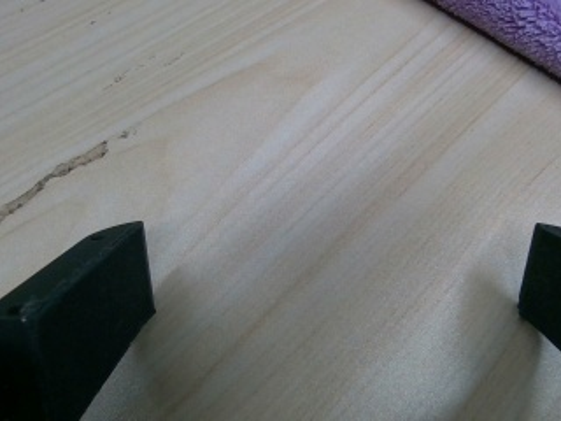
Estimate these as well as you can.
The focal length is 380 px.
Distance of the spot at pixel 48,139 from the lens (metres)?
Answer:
Approximately 0.126 m.
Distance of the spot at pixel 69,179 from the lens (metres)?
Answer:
Approximately 0.118 m.
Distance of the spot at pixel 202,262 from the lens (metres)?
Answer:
Approximately 0.105 m.
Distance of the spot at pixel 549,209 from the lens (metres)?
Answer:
Approximately 0.106 m.
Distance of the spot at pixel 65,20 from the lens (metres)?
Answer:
Approximately 0.152 m.
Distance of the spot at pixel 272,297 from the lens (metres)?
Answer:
Approximately 0.099 m.
